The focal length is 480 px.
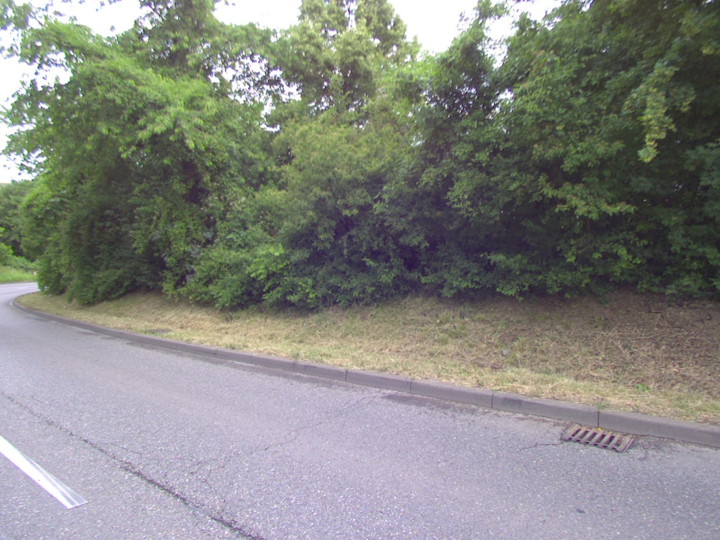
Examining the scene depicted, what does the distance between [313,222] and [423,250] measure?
2208mm

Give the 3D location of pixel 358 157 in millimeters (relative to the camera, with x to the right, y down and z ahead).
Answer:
(-29, -1962, 8632)

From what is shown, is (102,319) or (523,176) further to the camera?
(102,319)

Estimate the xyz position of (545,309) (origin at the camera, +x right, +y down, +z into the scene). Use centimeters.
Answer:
(277, 58, 736)

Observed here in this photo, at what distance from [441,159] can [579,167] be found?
2427 millimetres

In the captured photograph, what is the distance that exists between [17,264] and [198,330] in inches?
2445

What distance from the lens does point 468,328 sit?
7.61 m

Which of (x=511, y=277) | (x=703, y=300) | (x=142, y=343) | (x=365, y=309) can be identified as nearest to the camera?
(x=703, y=300)

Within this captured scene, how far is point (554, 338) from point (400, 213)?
3.37 meters

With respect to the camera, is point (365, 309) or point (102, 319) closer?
point (365, 309)

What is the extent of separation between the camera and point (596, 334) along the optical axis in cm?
660

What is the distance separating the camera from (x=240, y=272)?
38.6ft

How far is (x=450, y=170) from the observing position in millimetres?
7381

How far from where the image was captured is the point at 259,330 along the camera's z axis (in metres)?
10.2

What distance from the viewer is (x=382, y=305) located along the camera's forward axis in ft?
30.0

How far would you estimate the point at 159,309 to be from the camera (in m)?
14.2

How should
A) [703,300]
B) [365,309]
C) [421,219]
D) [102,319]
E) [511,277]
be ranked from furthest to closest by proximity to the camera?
[102,319] → [365,309] → [421,219] → [511,277] → [703,300]

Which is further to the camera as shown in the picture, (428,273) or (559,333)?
(428,273)

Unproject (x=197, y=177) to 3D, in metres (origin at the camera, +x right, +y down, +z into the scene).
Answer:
(-5.05, -2.78, 14.67)

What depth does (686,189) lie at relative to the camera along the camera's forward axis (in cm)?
666

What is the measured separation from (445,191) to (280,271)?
4.22 m

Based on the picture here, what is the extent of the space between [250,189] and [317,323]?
6180mm

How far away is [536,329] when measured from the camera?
278 inches
